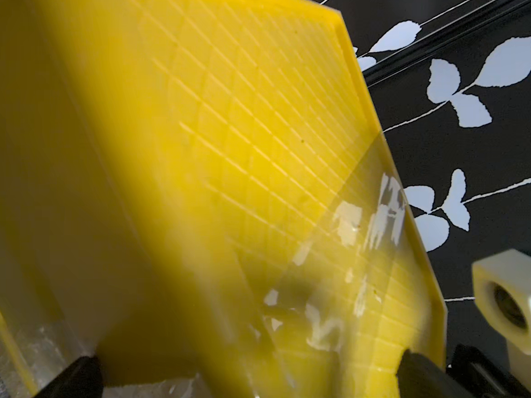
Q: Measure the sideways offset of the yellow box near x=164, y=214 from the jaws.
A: 17 millimeters left
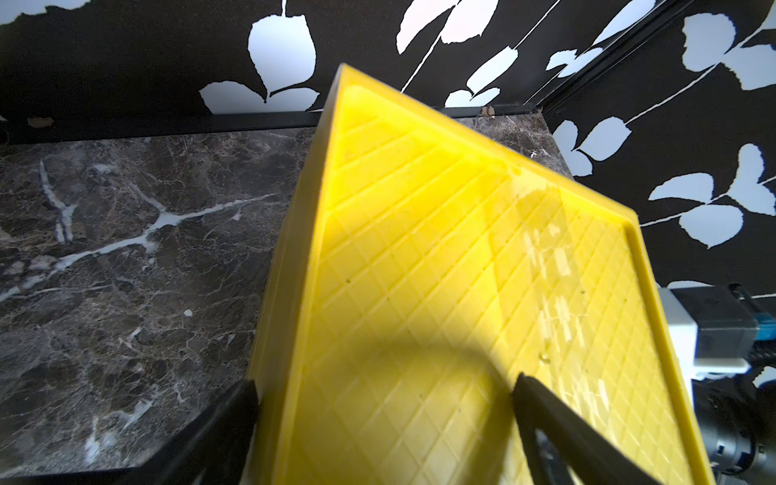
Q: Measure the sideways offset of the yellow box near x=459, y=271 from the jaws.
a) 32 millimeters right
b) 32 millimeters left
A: a) 32 millimeters right
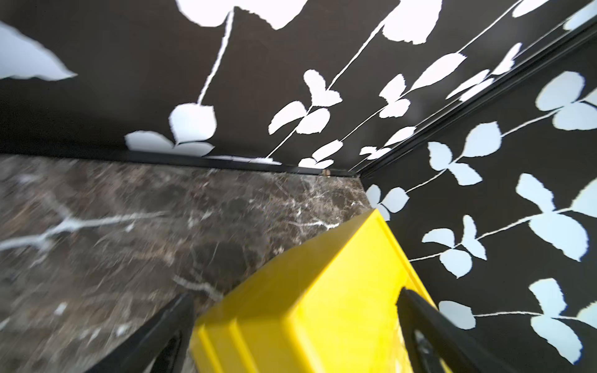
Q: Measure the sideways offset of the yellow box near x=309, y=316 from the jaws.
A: 11 millimeters right
